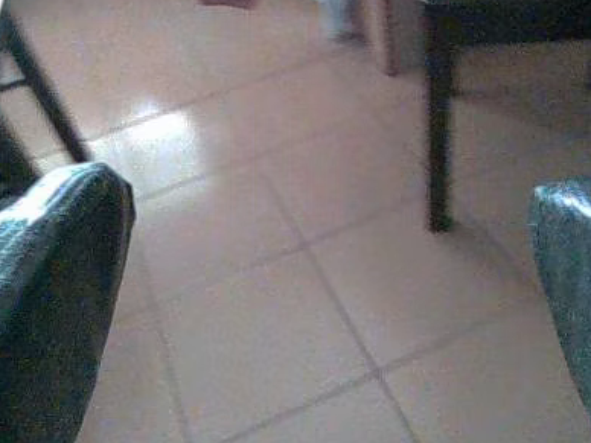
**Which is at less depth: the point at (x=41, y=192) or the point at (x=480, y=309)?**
the point at (x=41, y=192)

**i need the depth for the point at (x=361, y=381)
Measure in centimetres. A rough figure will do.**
approximately 88 centimeters

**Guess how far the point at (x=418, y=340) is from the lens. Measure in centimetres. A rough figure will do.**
approximately 91 centimeters

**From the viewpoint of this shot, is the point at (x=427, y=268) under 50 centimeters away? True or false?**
false

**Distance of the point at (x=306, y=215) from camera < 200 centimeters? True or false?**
true

